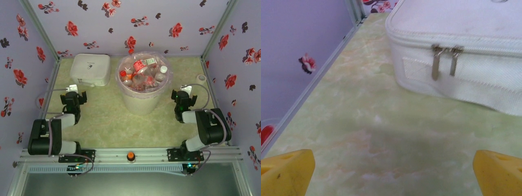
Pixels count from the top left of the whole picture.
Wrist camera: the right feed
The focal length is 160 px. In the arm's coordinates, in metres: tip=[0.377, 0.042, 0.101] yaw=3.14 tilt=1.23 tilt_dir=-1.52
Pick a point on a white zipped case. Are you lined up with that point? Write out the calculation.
White zipped case: at (457, 61)
Spot straight below the gripper: (406, 183)
Gap right in the picture: about 0.059 m
Gap up in the picture: about 0.088 m
Picture right, in the arm's axes = (cos(yaw), sin(yaw)) = (cos(3.14), sin(3.14)) = (-1.000, 0.002)
Picture up, in the arm's axes = (-sin(yaw), cos(yaw)) = (-0.002, -1.000)
Move = gap right * picture right + gap up * picture up = 0.059 * (-1.000, 0.002) + 0.088 * (-0.002, -1.000) = (-0.059, -0.088) m
New position = tip + move = (0.377, 0.042) + (-0.059, -0.088) = (0.318, -0.046) m
Length of the move = sqrt((-0.059)^2 + (-0.088)^2) = 0.106 m
Lined up (within 0.02 m)? 0.106 >= 0.02, so no
